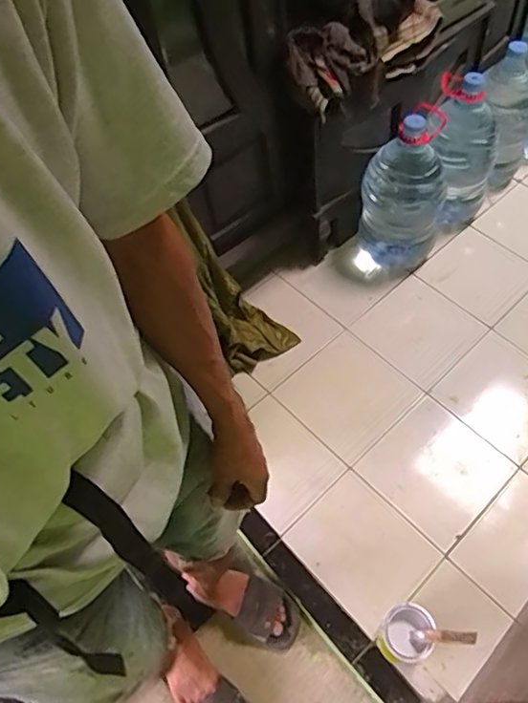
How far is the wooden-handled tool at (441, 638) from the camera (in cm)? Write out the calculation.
Edges: (412, 637), (477, 637)
Physical size parallel to the image plane: about 12.6 cm
Size in the image = 477 - 412 = 65 px
Focal length: about 540 px
Depth = focal length * physical size / size in the image = 540 * 12.6 / 65 = 104.7 cm
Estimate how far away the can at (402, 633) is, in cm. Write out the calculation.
Edges: (407, 602), (407, 664)
Physical size parallel to the image plane: about 12.9 cm
Size in the image = 664 - 602 = 62 px
Depth = focal length * physical size / size in the image = 540 * 12.9 / 62 = 112.4 cm
